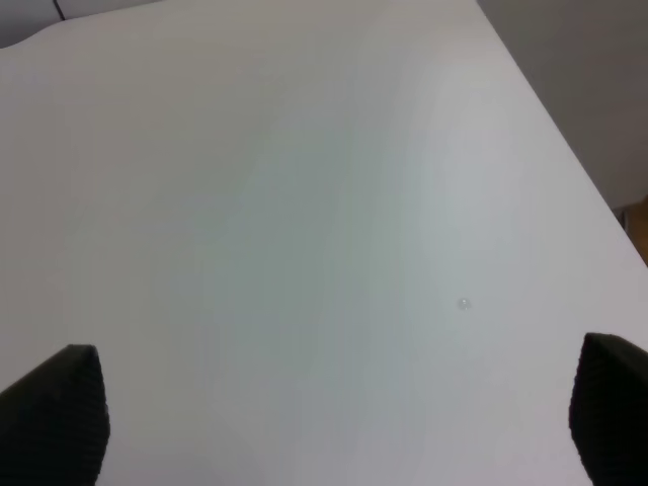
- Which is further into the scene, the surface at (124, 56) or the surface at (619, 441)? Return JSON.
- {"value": "surface at (124, 56)"}
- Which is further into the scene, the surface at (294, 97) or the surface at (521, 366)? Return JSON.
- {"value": "surface at (294, 97)"}
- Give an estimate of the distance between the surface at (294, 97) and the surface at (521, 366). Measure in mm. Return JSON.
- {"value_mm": 303}
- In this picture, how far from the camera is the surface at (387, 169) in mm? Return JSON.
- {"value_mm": 482}
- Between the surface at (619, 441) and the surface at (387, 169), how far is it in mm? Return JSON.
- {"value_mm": 387}
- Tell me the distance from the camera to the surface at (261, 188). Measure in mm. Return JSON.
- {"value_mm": 477}
